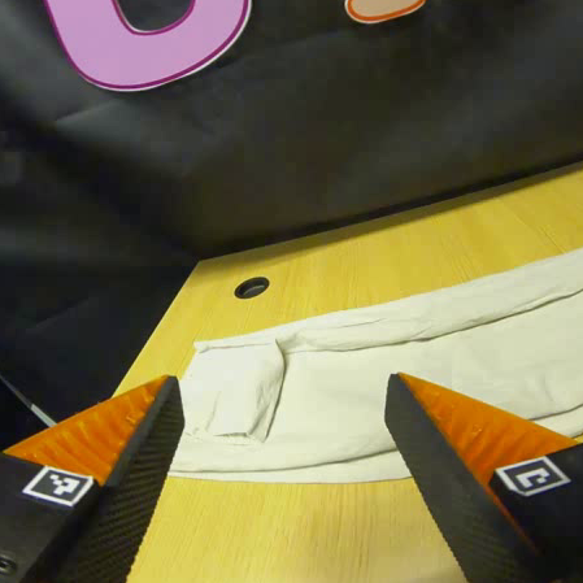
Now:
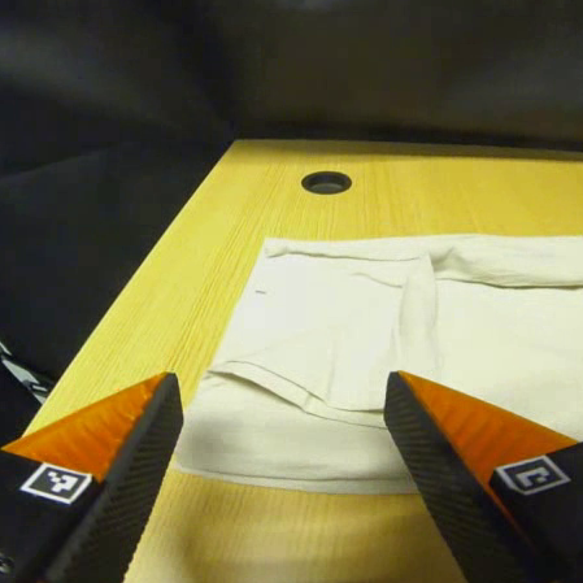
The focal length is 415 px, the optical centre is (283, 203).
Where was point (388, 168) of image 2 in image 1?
[300, 263]
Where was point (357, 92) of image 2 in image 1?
[259, 211]
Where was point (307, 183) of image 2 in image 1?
[238, 291]
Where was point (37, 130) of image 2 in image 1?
[52, 287]
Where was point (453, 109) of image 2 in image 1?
[340, 201]
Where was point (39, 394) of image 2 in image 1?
hidden
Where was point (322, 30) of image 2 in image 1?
[211, 178]
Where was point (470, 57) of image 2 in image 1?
[331, 159]
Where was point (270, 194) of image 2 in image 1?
[212, 305]
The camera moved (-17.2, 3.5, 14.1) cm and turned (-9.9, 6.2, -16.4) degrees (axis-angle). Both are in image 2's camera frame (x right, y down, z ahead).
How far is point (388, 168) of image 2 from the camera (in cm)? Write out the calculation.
In image 1: (300, 263)
Lens distortion: too large to triangulate
Depth by eye: about 46.1 cm
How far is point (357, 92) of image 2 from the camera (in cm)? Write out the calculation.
In image 1: (259, 211)
Lens distortion: too large to triangulate
Depth by eye: about 45.5 cm
